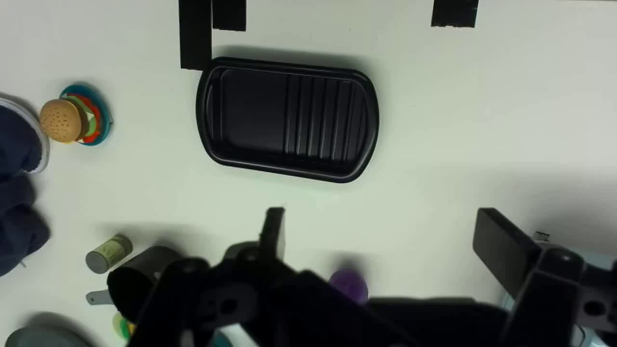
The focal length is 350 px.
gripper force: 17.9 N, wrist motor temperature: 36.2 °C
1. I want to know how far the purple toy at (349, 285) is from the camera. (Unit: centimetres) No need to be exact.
51
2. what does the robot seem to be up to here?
it looks like the gripper is hovering over a table of mixed items, maybe getting ready to pick something up or put it in the black tray.
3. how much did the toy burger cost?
i can't tell its price from a photo.
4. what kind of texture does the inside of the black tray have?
part of it has raised parallel ridges, while the rest looks smooth.
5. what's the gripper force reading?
17.9 N
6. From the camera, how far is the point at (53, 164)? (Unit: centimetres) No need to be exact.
63
